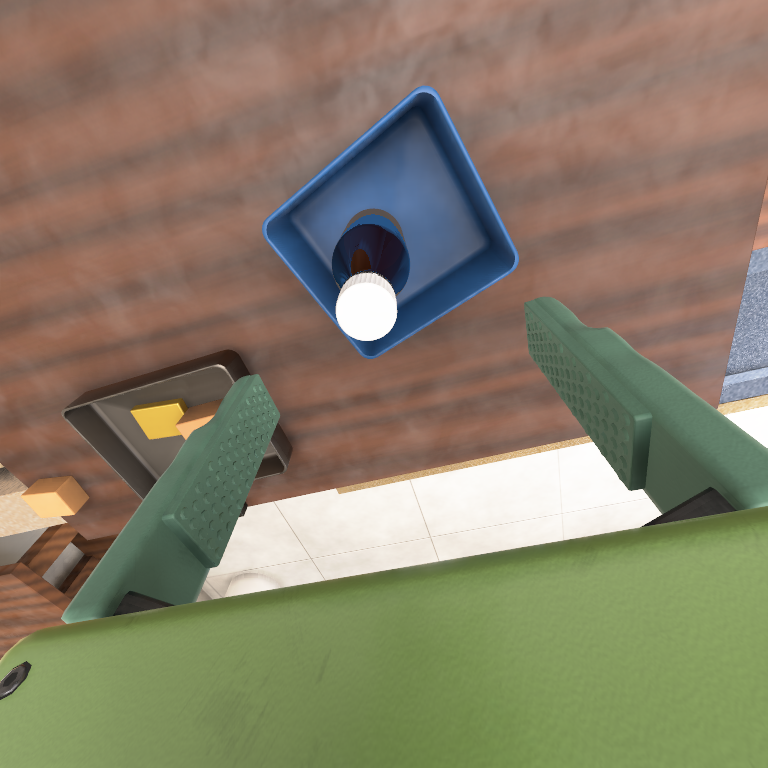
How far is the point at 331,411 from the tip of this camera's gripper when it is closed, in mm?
259

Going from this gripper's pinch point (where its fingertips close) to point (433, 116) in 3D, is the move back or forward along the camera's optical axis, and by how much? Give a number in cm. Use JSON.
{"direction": "forward", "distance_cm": 8.7}

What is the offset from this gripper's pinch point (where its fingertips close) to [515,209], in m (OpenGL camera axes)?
(0.101, 0.130, -0.146)

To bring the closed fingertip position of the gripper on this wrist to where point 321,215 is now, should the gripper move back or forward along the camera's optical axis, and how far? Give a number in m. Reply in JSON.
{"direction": "forward", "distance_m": 0.146}

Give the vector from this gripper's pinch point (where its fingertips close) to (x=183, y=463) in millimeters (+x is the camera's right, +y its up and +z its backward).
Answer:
(-60, -31, 40)

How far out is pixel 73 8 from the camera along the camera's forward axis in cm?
23.3

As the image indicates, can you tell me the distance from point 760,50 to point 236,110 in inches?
13.84

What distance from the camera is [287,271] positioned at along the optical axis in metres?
0.318

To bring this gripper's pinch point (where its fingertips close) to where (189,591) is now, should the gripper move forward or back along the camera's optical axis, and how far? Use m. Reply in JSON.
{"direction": "back", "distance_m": 0.053}

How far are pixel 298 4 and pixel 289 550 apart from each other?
1.920 meters

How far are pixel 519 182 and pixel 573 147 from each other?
0.042 meters

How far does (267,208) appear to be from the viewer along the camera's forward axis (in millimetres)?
292

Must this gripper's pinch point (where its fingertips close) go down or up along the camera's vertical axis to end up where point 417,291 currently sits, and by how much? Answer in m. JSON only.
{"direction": "up", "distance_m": 0.073}

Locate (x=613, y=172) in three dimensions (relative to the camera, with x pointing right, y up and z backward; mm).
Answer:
(173, 159, -279)

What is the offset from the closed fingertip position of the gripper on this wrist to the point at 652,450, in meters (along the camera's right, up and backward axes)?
(0.052, -0.022, 0.070)

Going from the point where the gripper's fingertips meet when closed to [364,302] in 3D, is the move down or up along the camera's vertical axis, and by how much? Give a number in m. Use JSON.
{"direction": "up", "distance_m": 0.026}

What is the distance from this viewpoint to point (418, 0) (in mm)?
230

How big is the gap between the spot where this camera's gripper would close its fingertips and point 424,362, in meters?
0.222

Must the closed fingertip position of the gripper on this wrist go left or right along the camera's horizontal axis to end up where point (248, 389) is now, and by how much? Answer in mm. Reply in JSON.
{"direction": "left", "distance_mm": 54}

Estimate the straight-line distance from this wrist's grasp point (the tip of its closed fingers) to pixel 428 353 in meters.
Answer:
0.218
